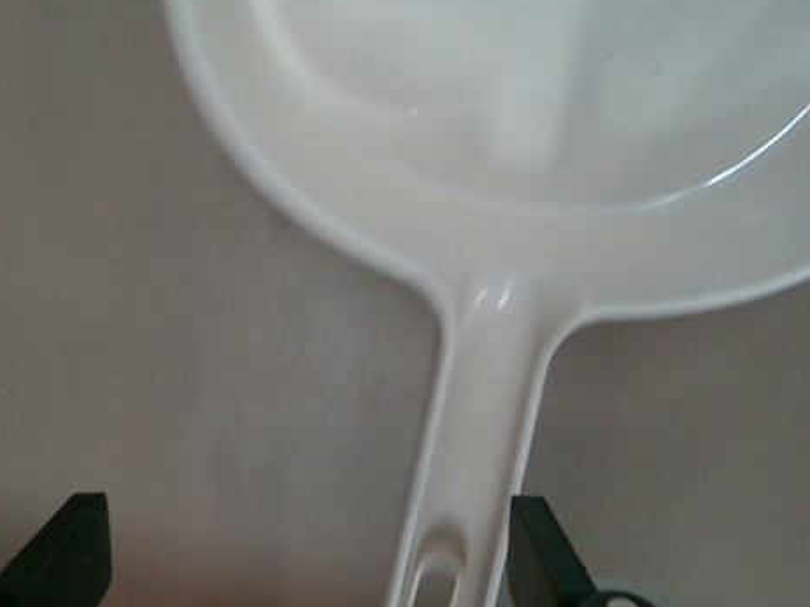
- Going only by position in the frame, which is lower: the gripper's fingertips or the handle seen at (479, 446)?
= the gripper's fingertips
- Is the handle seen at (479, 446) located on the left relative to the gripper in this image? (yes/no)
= no
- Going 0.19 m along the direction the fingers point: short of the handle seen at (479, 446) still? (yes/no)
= no
